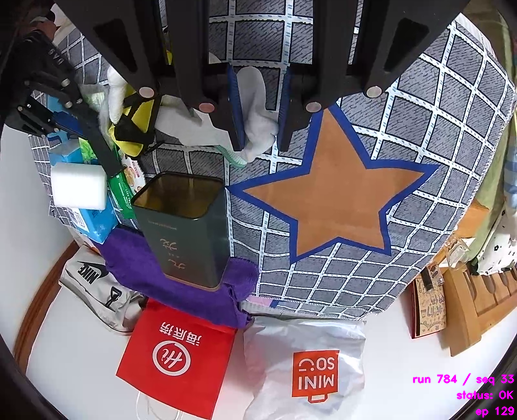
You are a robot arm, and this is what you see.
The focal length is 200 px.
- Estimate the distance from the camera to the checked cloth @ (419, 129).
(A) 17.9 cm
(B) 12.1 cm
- (B) 12.1 cm
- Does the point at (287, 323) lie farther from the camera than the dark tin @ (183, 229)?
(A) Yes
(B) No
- (A) Yes
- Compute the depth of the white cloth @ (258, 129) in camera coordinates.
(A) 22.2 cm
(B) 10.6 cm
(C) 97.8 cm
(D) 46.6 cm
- (B) 10.6 cm
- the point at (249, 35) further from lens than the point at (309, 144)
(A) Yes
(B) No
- (B) No
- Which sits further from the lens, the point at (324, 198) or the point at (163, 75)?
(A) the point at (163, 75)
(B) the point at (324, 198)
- (B) the point at (324, 198)
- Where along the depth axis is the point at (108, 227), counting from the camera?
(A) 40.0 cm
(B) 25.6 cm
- (B) 25.6 cm
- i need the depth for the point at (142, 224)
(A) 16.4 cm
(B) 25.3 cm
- (A) 16.4 cm
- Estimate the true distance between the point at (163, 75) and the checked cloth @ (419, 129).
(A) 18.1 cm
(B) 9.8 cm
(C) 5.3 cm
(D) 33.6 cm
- (A) 18.1 cm
